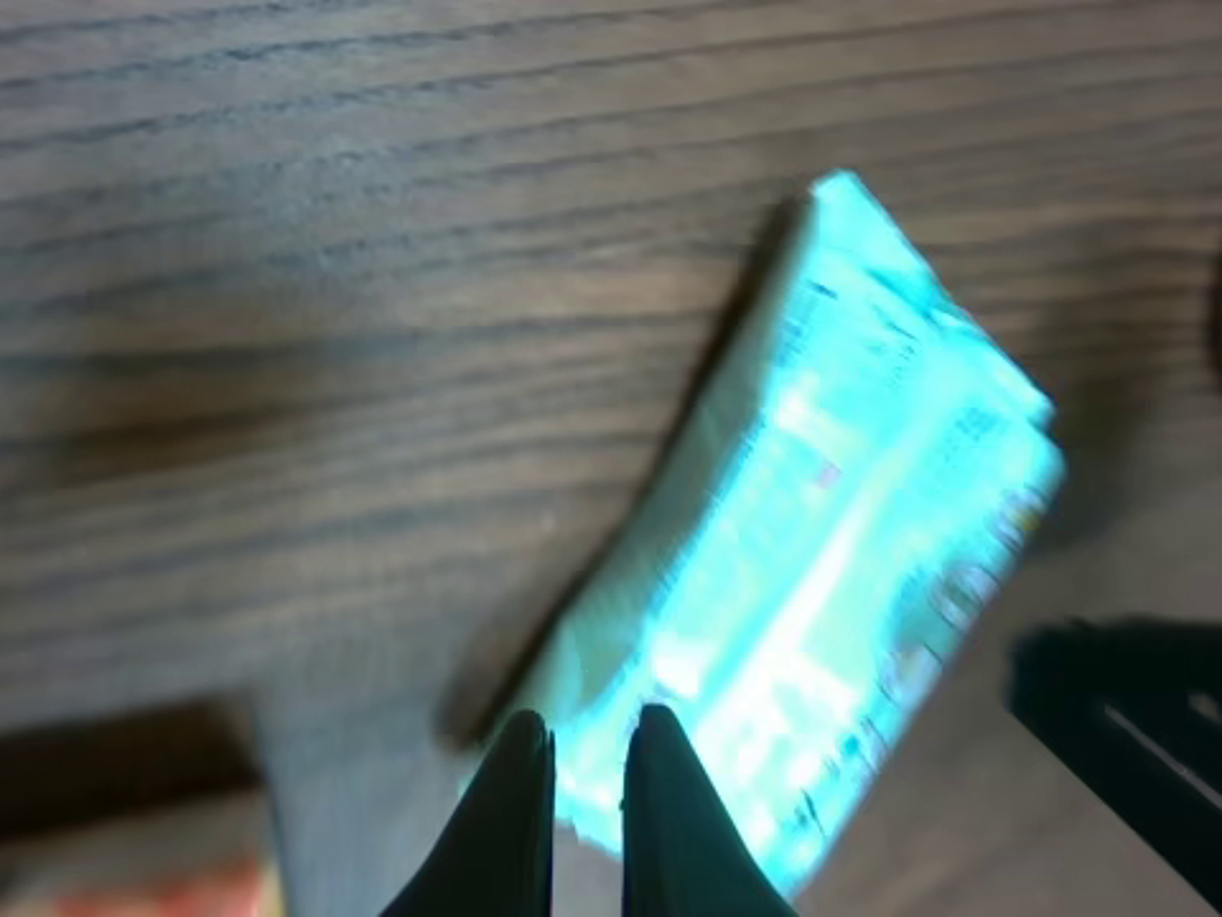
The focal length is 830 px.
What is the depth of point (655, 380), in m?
0.158
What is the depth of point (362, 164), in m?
0.132
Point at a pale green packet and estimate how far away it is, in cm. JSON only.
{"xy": [798, 574], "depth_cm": 15.1}
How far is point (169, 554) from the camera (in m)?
0.129
